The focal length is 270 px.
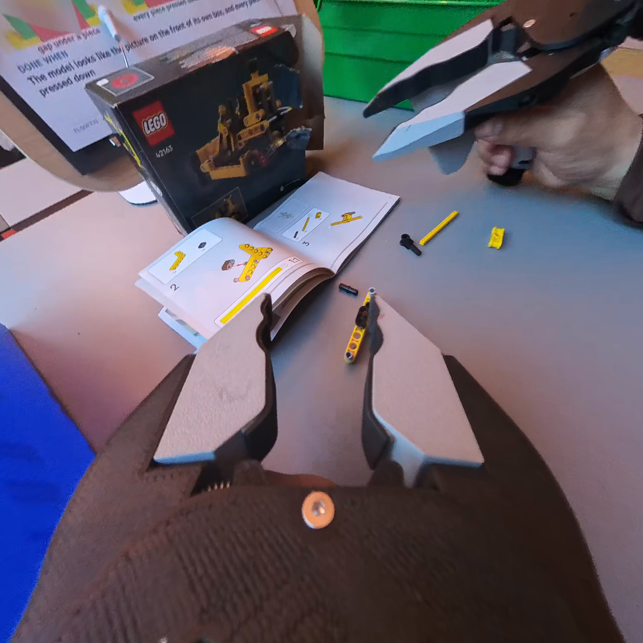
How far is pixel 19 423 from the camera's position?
0.134m

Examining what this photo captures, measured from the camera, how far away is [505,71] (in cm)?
17.4

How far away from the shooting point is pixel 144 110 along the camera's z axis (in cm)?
16.5

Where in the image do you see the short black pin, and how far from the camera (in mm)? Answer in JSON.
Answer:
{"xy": [348, 289], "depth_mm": 219}

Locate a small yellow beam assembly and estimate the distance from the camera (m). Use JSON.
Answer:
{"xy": [357, 330], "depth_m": 0.190}

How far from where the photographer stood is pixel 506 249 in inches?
9.20

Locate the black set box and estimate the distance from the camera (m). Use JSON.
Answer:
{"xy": [215, 135], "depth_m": 0.206}

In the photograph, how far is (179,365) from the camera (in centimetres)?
8.7

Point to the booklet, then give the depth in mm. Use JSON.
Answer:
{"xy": [243, 264], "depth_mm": 193}

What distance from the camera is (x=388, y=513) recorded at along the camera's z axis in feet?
0.162

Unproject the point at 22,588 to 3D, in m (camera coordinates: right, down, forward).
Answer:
(-0.080, 0.072, 0.072)

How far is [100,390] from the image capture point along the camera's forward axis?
0.641 feet

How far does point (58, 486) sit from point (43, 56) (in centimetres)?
27.7

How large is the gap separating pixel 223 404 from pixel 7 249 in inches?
15.16

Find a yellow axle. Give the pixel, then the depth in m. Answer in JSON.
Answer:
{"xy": [438, 228], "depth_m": 0.247}

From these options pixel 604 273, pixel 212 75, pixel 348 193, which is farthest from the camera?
pixel 348 193

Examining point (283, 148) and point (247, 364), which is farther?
point (283, 148)

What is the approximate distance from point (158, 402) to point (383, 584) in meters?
0.066

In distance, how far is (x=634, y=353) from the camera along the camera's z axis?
0.178m

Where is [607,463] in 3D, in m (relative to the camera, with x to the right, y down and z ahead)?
(0.158, 0.079, 0.149)

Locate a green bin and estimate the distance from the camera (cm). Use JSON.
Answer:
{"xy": [382, 45], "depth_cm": 33.1}

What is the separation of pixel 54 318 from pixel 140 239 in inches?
4.09
